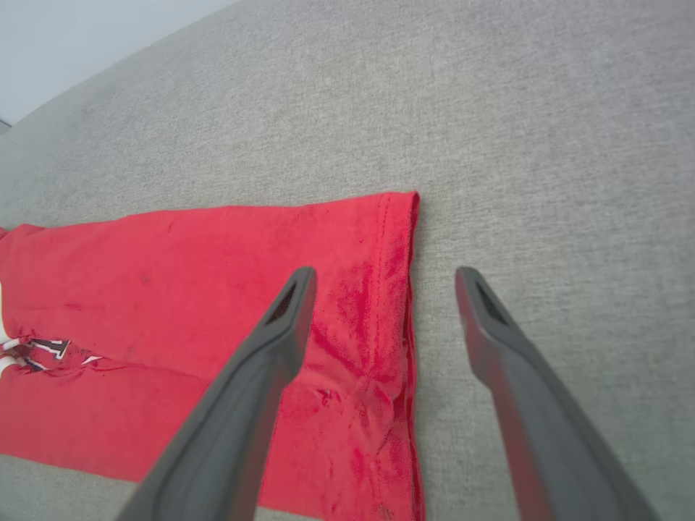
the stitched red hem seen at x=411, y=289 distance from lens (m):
0.164
